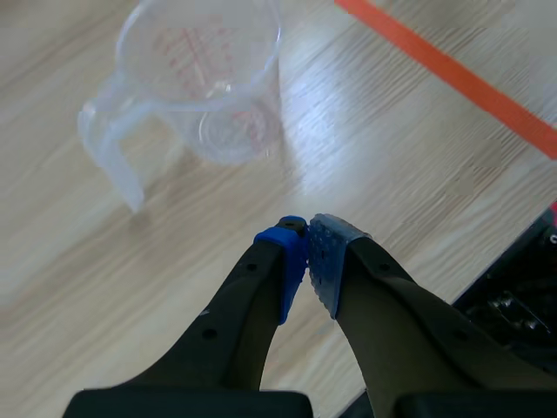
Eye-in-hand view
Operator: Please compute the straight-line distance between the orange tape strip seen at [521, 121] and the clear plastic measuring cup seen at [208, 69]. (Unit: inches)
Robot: Approximately 9.5 inches.
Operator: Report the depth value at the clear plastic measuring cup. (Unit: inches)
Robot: Approximately 11.2 inches.
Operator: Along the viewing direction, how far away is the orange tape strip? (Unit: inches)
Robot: Approximately 9.4 inches.
